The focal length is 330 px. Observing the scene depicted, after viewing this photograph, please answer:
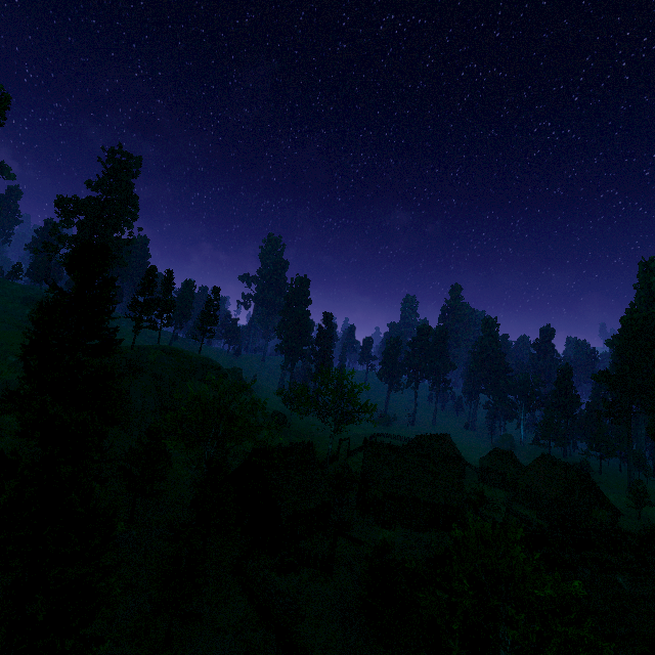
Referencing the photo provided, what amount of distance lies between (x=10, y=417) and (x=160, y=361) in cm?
2383

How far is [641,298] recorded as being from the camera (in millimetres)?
79688

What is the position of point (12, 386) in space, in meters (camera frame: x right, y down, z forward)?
(-45.34, 8.48, 47.19)

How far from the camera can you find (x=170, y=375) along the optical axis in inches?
2411

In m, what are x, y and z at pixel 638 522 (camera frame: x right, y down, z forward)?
(48.70, 30.57, 51.34)

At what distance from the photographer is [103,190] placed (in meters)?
72.4

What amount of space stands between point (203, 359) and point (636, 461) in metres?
97.8

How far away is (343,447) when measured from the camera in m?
68.2

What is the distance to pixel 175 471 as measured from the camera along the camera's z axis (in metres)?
42.8

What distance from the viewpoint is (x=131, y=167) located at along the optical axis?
7144 centimetres

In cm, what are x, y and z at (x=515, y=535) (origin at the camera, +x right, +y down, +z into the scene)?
(1050, 1165, 1831)

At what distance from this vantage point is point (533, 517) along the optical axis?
1909 inches

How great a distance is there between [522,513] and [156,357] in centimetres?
6801

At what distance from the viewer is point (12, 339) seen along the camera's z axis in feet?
184

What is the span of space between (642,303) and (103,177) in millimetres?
126495

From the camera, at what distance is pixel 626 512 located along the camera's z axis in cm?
5562
